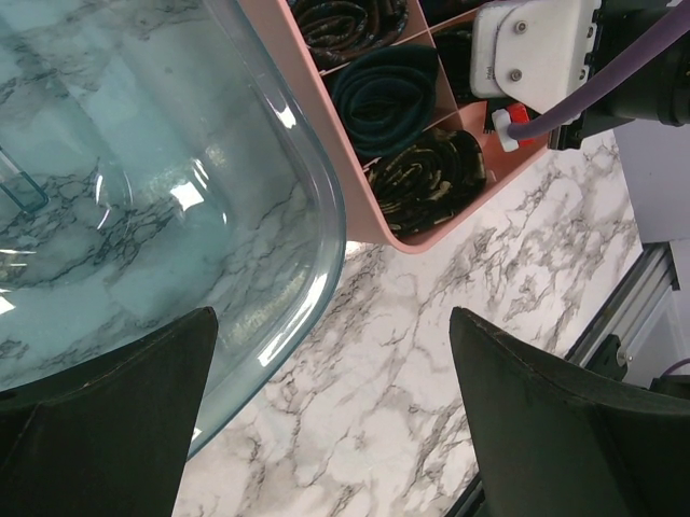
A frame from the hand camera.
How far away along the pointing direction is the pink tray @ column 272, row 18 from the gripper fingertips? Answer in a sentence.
Ignoring sideways offset, the pink tray @ column 272, row 18 is ahead of the fingertips along the gripper's axis by 15.9 centimeters.

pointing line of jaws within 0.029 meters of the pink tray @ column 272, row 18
no

